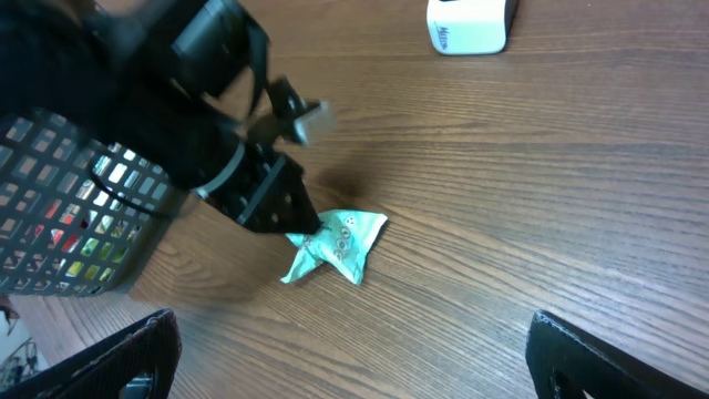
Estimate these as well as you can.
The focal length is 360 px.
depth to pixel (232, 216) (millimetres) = 291
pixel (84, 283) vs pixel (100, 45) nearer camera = pixel (100, 45)
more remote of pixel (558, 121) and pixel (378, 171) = pixel (378, 171)
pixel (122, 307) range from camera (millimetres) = 567
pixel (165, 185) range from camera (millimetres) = 559
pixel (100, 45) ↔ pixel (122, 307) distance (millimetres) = 496
